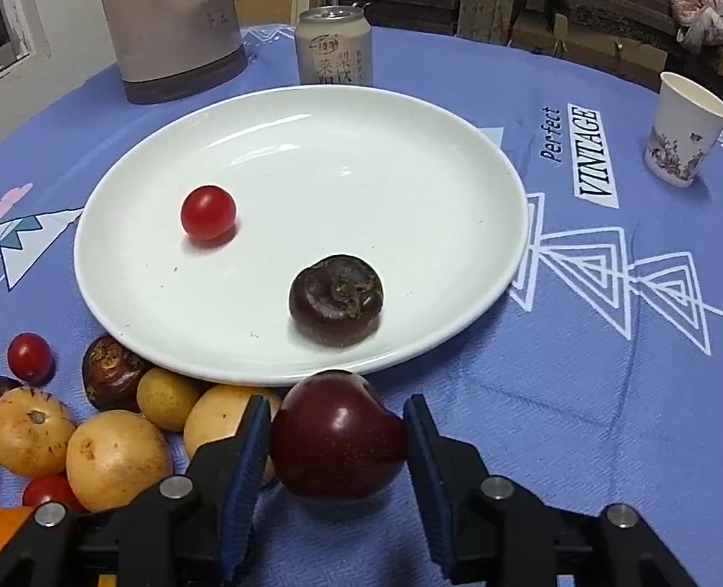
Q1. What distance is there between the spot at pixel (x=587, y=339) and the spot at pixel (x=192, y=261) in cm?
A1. 21.7

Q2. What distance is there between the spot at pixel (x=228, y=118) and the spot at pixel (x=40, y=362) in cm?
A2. 22.0

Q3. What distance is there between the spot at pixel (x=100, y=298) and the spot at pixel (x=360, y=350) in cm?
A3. 12.5

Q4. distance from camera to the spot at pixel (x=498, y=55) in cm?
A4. 45.4

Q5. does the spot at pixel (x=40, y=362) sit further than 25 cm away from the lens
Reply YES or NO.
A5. NO

